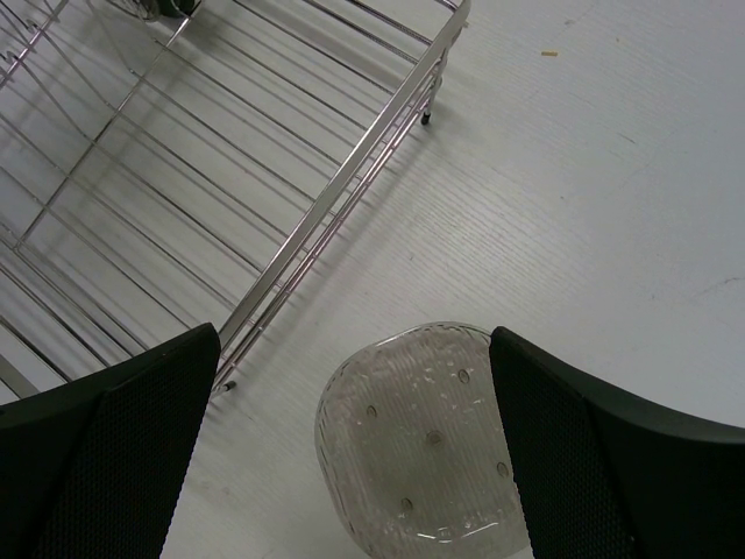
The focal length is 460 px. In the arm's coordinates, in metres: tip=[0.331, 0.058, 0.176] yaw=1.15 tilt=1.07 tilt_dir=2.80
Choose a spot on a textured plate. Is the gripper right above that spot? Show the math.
Textured plate: at (424, 444)
Where the gripper would land: (399, 353)
Error right in the image ~ 0.015 m
Error up in the image ~ -0.059 m
Image right, in the arm's axes = (cos(yaw), sin(yaw)) = (cos(1.15), sin(1.15)) = (0.408, 0.913)
Image up, in the arm's axes = (-sin(yaw), cos(yaw)) = (-0.913, 0.408)
Move = error right * image right + error up * image up = 0.015 * (0.408, 0.913) + (-0.059) * (-0.913, 0.408) = (0.060, -0.010) m
New position = tip + move = (0.331, 0.058) + (0.060, -0.010) = (0.391, 0.048) m
Length of the move = sqrt(0.060**2 + (-0.010)**2) = 0.061 m
Lined up (within 0.02 m)? 0.061 >= 0.02, so no
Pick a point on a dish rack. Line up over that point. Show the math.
Dish rack: at (350, 170)
Where the gripper would land: (399, 353)
Error right in the image ~ -0.014 m
Error up in the image ~ 0.086 m
Image right, in the arm's axes = (cos(yaw), sin(yaw)) = (cos(1.15), sin(1.15)) = (0.408, 0.913)
Image up, in the arm's axes = (-sin(yaw), cos(yaw)) = (-0.913, 0.408)
Move = error right * image right + error up * image up = -0.014 * (0.408, 0.913) + 0.086 * (-0.913, 0.408) = (-0.084, 0.022) m
New position = tip + move = (0.331, 0.058) + (-0.084, 0.022) = (0.247, 0.080) m
Length of the move = sqrt((-0.084)**2 + 0.022**2) = 0.087 m
Lined up before the move (within 0.02 m)? 0.087 >= 0.02, so no
